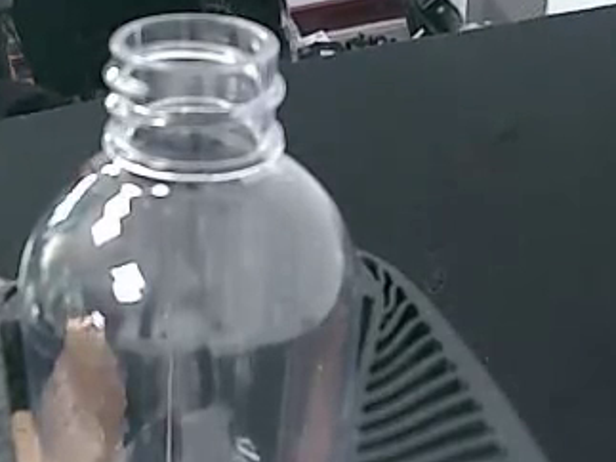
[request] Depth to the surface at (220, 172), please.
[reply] ~108 mm
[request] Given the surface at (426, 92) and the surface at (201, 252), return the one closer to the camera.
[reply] the surface at (201, 252)
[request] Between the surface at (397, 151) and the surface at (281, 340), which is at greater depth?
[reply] the surface at (397, 151)
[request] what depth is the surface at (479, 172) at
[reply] ~372 mm
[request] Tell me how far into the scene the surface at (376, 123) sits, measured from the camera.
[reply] ~403 mm
